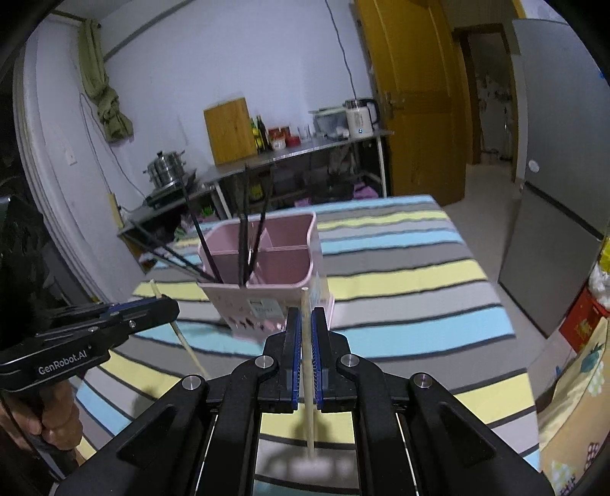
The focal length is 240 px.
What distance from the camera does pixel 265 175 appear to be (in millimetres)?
1547

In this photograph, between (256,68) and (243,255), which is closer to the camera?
(243,255)

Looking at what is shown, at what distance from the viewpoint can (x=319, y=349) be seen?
8.5 centimetres

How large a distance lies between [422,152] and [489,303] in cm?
156.9

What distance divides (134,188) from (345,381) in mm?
1920

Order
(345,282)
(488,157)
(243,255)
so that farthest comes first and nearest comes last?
(488,157) > (345,282) > (243,255)

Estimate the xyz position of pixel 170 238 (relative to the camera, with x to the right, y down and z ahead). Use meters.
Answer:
(-0.855, -0.114, 1.339)

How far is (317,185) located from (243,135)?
2.027 ft

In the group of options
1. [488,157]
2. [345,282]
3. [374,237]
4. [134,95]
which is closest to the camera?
[345,282]

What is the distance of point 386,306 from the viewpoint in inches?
11.78

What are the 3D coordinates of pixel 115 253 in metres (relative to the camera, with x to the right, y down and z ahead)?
(-1.152, -0.015, 1.102)

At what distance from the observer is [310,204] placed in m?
1.551

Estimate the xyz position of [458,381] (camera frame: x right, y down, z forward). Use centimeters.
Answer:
(16.6, 13.4, 18.5)

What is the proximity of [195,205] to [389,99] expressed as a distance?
4.539 feet

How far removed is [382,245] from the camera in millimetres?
403

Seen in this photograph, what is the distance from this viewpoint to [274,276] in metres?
0.280

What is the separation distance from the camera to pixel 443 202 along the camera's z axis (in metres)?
1.721

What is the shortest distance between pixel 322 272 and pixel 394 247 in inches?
6.67

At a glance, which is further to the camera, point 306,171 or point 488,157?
point 488,157

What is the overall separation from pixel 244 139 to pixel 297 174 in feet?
1.461

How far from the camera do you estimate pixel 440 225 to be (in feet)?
1.352

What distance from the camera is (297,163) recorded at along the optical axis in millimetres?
1595

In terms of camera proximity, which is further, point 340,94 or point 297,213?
point 340,94
